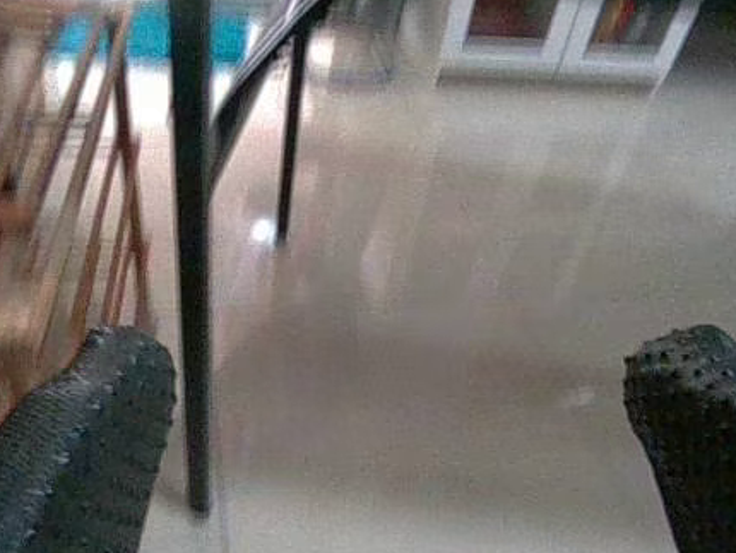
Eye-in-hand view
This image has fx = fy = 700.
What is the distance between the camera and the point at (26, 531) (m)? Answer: 0.058 m
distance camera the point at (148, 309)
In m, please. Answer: 1.029 m
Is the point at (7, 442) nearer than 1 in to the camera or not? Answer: no
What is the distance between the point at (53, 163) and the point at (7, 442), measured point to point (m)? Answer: 0.602 m
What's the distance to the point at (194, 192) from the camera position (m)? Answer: 0.556 m
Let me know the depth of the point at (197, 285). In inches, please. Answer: 24.5 in
